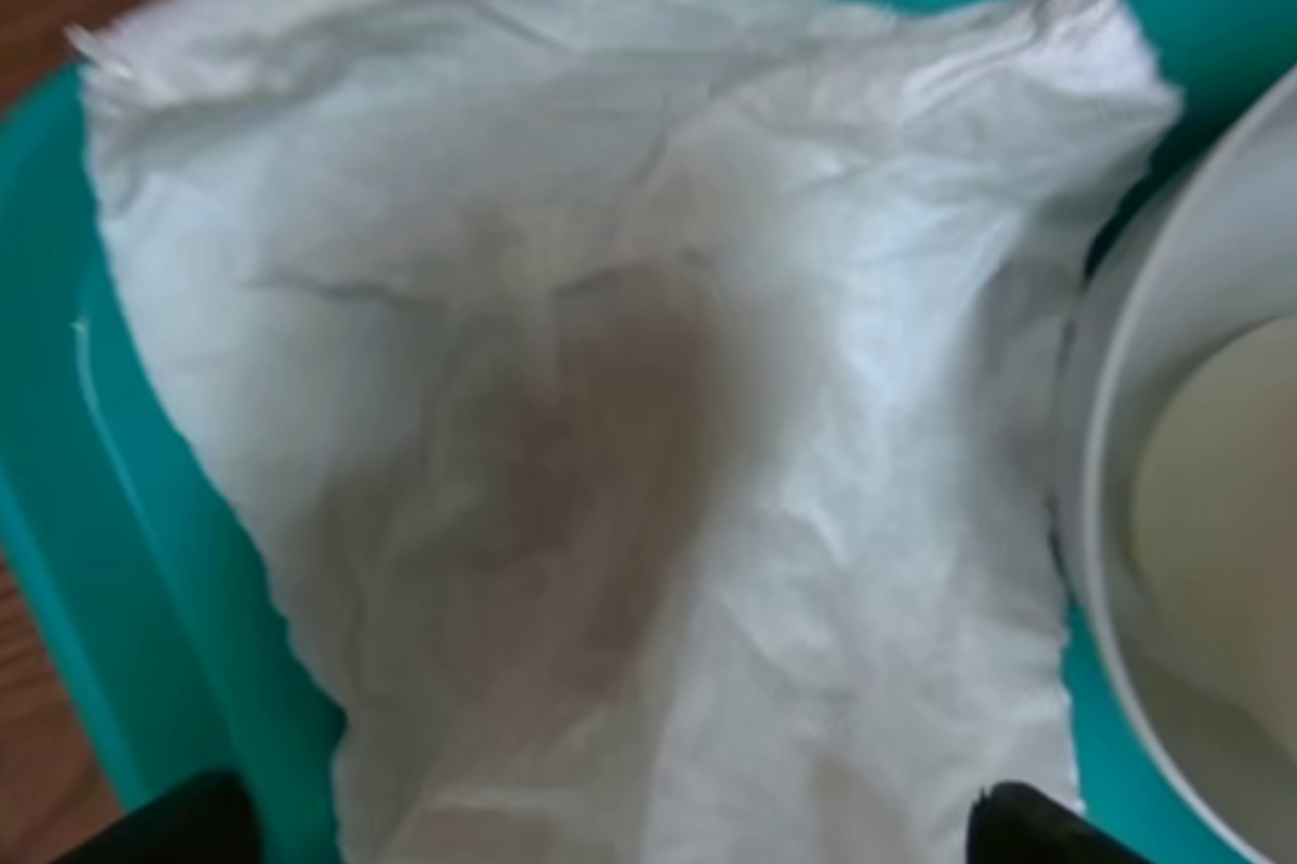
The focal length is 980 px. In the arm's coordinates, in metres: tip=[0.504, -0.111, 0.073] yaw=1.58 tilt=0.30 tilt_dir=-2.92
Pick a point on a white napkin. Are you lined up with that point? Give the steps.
White napkin: pixel (597, 233)
Spot straight below the gripper: (626, 691)
Error right in the image ~ -0.007 m
Error up in the image ~ 0.061 m
Image right, in the arm's axes = (cos(yaw), sin(yaw)) = (cos(1.58), sin(1.58)) = (-0.009, 1.000)
Image up, in the arm's axes = (-sin(yaw), cos(yaw)) = (-1.000, -0.009)
Move = error right * image right + error up * image up = -0.007 * (-0.009, 1.000) + 0.061 * (-1.000, -0.009) = (-0.061, -0.008) m
Goal = tip + move = (0.504, -0.111) + (-0.061, -0.008) = (0.443, -0.119) m
Distance to move = sqrt((-0.061)**2 + (-0.008)**2) = 0.062 m
Lined up (within 0.02 m)? 0.062 >= 0.02, so no
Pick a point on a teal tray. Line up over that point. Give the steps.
Teal tray: pixel (142, 579)
Spot straight below the gripper: (626, 691)
Error right in the image ~ -0.086 m
Error up in the image ~ 0.003 m
Image right, in the arm's axes = (cos(yaw), sin(yaw)) = (cos(1.58), sin(1.58)) = (-0.009, 1.000)
Image up, in the arm's axes = (-sin(yaw), cos(yaw)) = (-1.000, -0.009)
Move = error right * image right + error up * image up = -0.086 * (-0.009, 1.000) + 0.003 * (-1.000, -0.009) = (-0.002, -0.086) m
Goal = tip + move = (0.504, -0.111) + (-0.002, -0.086) = (0.502, -0.197) m
Distance to move = sqrt((-0.002)**2 + (-0.086)**2) = 0.086 m
Lined up before moving (within 0.02 m)? 0.086 >= 0.02, so no
